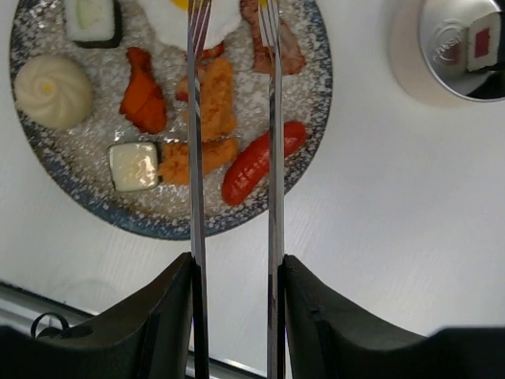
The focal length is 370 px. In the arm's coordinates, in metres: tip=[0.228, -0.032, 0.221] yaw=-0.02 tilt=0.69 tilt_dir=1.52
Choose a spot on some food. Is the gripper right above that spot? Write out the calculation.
Food: at (223, 99)
Spot straight below the gripper: (237, 203)
Error right in the image: about -0.012 m
Error up in the image: about 0.087 m
Image right, in the arm's axes = (cos(yaw), sin(yaw)) = (cos(-0.02), sin(-0.02)) = (1.000, -0.020)
Image up, in the arm's axes = (-sin(yaw), cos(yaw)) = (0.020, 1.000)
Move = error right * image right + error up * image up = -0.012 * (1.000, -0.020) + 0.087 * (0.020, 1.000) = (-0.010, 0.087) m
Target = tip + move = (0.228, -0.032) + (-0.010, 0.087) = (0.218, 0.055) m
Length of the move = sqrt((-0.010)^2 + 0.087^2) = 0.088 m
Lined up (within 0.02 m)? 0.088 >= 0.02, so no
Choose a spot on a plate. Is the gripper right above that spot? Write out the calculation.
Plate: at (62, 161)
Spot straight below the gripper: (237, 203)
Error right in the image: about -0.158 m
Error up in the image: about 0.035 m
Image right, in the arm's axes = (cos(yaw), sin(yaw)) = (cos(-0.02), sin(-0.02)) = (1.000, -0.020)
Image up, in the arm's axes = (-sin(yaw), cos(yaw)) = (0.020, 1.000)
Move = error right * image right + error up * image up = -0.158 * (1.000, -0.020) + 0.035 * (0.020, 1.000) = (-0.157, 0.038) m
Target = tip + move = (0.228, -0.032) + (-0.157, 0.038) = (0.071, 0.006) m
Length of the move = sqrt((-0.157)^2 + 0.038^2) = 0.162 m
Lined up (within 0.02 m)? 0.162 >= 0.02, so no
